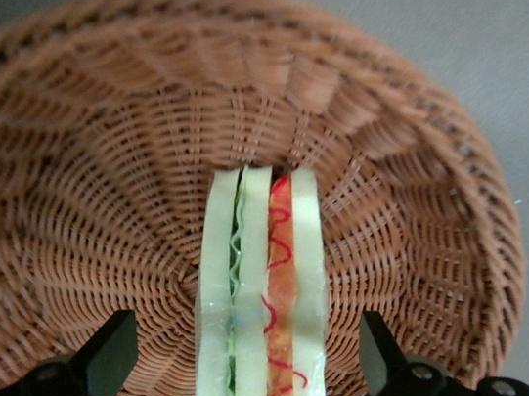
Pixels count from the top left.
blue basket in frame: Nope.
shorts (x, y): No shorts in this image.
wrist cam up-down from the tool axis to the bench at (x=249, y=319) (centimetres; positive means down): Not in frame.
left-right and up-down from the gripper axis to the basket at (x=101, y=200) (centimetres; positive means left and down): +8.0, -4.3
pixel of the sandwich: (x=261, y=269)
